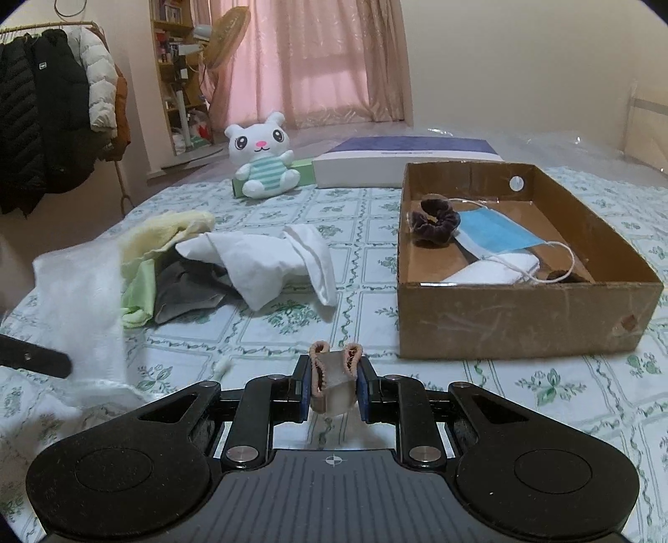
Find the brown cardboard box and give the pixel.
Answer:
(522, 317)

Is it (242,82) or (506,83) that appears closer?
(506,83)

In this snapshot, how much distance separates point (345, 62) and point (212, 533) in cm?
224.6

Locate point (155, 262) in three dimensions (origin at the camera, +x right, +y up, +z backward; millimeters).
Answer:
(-192, 29, -299)

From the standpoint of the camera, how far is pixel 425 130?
3.766 ft

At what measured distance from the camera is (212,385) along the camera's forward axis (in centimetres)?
8.7

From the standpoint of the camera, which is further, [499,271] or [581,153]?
[581,153]

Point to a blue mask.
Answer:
(493, 236)

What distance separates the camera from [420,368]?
0.208 meters

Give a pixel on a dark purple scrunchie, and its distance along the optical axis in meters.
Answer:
(434, 221), 0.363 meters

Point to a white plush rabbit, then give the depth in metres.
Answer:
[263, 158], 0.554 metres

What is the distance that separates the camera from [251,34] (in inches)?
63.15

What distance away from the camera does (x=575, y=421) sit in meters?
0.140

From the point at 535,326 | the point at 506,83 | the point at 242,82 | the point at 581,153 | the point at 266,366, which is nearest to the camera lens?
the point at 535,326

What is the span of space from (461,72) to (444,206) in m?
1.187

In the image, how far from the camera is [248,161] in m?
0.556

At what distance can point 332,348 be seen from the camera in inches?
9.40

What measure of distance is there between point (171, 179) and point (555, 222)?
5.773ft

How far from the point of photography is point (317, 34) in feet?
5.153

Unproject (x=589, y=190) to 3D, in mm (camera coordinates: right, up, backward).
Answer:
(520, 199, -449)

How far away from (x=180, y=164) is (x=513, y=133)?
165.7cm
